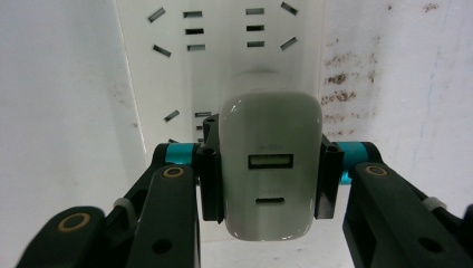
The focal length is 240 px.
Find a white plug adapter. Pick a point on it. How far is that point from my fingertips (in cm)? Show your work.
Where the fingertips would meet: at (255, 147), depth ≈ 11.2 cm
White plug adapter: at (270, 124), depth ≈ 7.3 cm
Ahead = object depth - fingertip depth = 7.3 - 11.2 = -3.9 cm
Right of the fingertips ≈ 0.2 cm
Down from the fingertips ≈ -0.9 cm
Straight-line distance = √(ahead² + right² + down²) = √((-3.9)² + 0.2² + (-0.9)²) = 4.0 cm
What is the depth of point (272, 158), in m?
0.077
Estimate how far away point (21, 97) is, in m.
0.130
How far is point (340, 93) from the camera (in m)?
0.144
